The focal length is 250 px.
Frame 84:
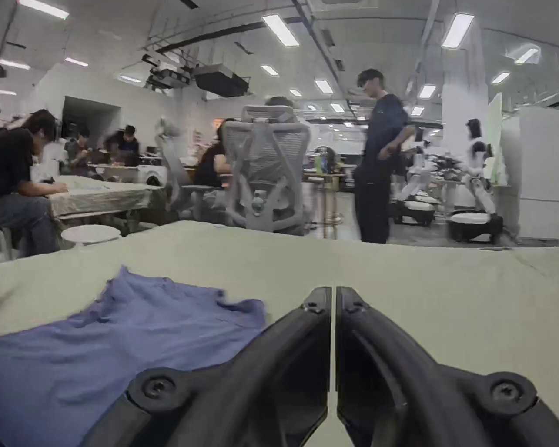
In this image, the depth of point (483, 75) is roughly 3.7 m.
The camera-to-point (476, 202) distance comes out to 2.5 m.
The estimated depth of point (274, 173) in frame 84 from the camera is 1.3 m.
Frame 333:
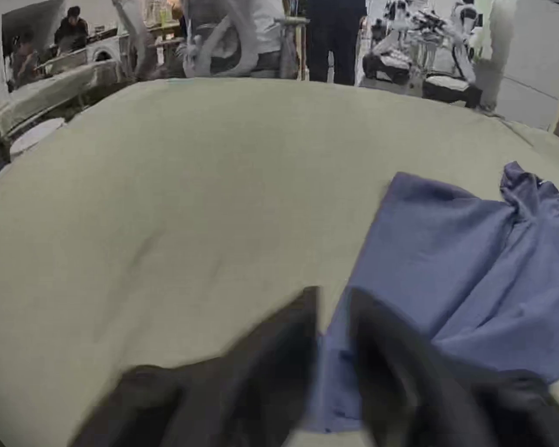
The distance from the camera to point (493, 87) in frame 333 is 1.9 m.
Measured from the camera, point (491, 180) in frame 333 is 0.3 m away.
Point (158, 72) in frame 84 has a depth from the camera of 5.9 m.
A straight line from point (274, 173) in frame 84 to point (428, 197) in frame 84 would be 3.4 m long.
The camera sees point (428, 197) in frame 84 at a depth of 3.6 m.
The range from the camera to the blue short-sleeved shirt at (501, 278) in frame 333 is 0.2 m.
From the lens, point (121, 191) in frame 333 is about 0.3 m away.
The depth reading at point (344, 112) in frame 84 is 7.0 m.
